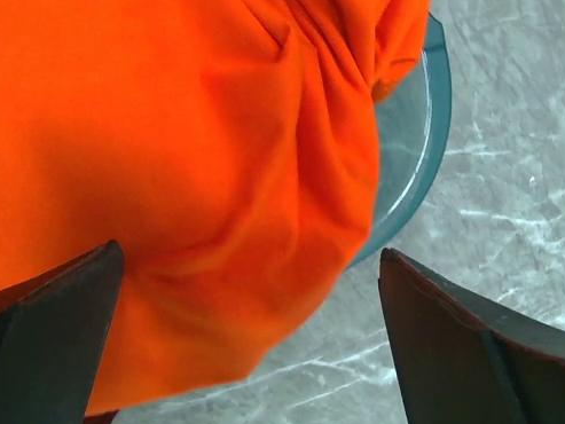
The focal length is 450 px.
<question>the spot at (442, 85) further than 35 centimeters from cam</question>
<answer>No.</answer>
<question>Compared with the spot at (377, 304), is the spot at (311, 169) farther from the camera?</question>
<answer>No.</answer>
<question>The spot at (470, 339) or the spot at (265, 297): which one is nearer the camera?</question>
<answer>The spot at (470, 339).</answer>
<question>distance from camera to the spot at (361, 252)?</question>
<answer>Roughly 20.9 centimeters.</answer>
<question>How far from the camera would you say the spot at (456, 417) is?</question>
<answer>Roughly 9.0 centimeters.</answer>
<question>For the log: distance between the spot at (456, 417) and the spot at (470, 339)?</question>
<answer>Roughly 1.8 centimeters.</answer>
